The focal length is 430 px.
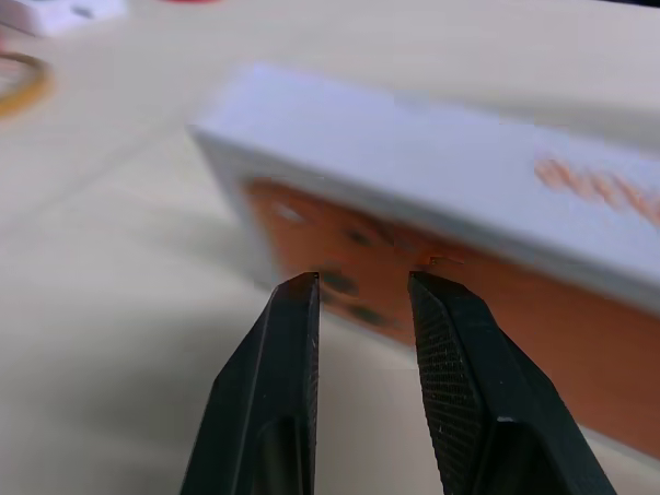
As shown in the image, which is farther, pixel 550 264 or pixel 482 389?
pixel 550 264

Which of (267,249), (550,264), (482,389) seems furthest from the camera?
(267,249)

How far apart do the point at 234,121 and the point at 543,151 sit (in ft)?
0.23

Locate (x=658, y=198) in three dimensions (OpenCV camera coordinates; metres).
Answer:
(0.063, -0.010, 0.083)

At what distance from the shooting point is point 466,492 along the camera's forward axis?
6.4 centimetres

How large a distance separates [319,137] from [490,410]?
0.07 metres

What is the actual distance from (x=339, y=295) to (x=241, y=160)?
48mm

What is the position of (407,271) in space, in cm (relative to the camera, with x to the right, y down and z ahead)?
(1.9, 0.6, 10.7)

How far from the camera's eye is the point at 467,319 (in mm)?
72

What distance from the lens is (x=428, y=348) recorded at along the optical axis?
3.26 inches

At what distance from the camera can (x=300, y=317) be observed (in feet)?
0.24

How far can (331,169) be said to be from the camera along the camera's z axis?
0.306ft

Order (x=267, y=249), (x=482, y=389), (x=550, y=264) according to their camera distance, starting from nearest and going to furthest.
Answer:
(x=482, y=389)
(x=550, y=264)
(x=267, y=249)

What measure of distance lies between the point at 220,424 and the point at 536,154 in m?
0.08

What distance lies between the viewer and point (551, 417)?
58 mm

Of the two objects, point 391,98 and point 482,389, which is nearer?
point 482,389

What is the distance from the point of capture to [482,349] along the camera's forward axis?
6.6 centimetres

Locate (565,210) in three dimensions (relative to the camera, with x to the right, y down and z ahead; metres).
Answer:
(0.045, -0.007, 0.083)

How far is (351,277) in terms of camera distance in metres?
0.12

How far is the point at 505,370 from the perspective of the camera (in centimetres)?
6.3

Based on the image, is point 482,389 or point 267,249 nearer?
point 482,389
